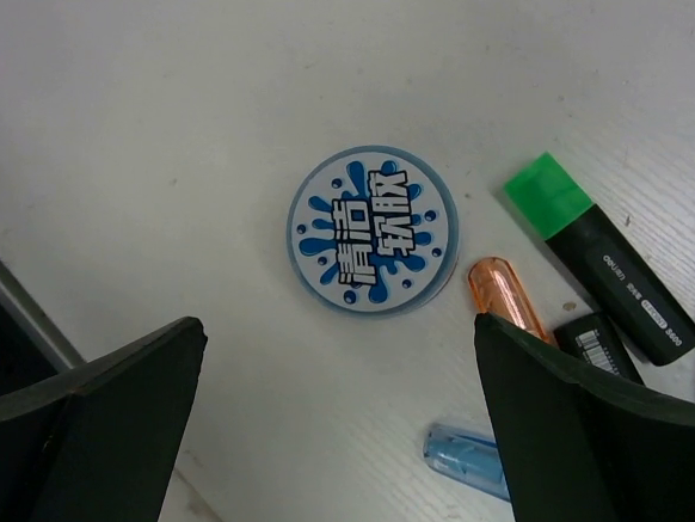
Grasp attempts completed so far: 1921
Prompt: Please report the distance between the lens and the point at <240, 186>. In inches, please. A rough figure will do.
Response: 10 inches

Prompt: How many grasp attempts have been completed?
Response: 1921 grasp attempts

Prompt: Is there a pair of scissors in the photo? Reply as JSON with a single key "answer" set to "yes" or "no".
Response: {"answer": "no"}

Prompt: The point at <323, 98> vs the round tin at <373, 231>: is the first one nearer the camera?
Response: No

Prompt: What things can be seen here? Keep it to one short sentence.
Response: A round blue and white disc, a green-capped black highlighter, a shiny orange object, a black item with a barcode, a clear blue object and two dark gripper fingers.

Prompt: From the viewpoint of this shot, is the point at <577, 235> under 10 inches away?
Response: Yes

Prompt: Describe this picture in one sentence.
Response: Two dark gripper fingers reach over a pale, slightly dirty surface holding a round blue and white item with a splash design, a black highlighter with a green cap, and a few other small objects.

Prompt: For the log: distance between the point at <240, 186> and the round tin at <373, 231> in inches? A rough figure will do.
Response: 5 inches

